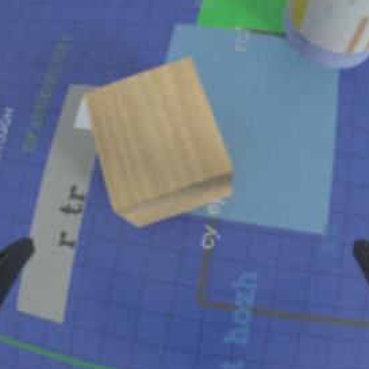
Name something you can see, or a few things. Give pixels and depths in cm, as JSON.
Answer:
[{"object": "block", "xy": [158, 143], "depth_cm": 13.8}]

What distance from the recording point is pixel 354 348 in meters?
0.150

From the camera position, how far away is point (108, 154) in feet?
0.454

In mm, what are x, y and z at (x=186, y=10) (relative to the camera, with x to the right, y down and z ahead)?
(0, -95, 199)

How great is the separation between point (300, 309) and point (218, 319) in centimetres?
3.6

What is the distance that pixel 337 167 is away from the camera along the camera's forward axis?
0.559ft

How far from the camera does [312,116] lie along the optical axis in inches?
6.98

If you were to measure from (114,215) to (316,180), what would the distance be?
0.094m

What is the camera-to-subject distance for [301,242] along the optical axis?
164 mm

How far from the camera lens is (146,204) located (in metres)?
0.139

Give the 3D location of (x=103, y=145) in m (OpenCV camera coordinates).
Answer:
(-0.030, -0.014, 0.140)

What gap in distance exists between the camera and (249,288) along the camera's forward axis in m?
0.161

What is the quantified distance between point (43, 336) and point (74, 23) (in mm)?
165

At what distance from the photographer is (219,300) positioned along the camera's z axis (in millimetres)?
161
